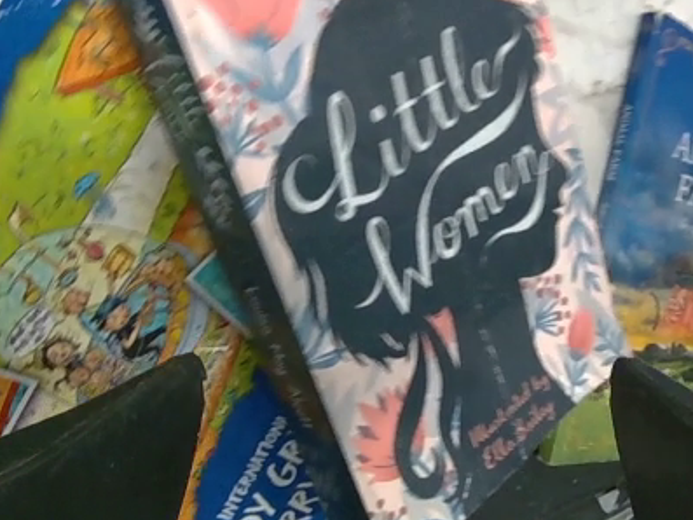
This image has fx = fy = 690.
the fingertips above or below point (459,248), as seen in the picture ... below
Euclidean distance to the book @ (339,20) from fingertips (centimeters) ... 9.0
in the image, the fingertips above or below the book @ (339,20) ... below
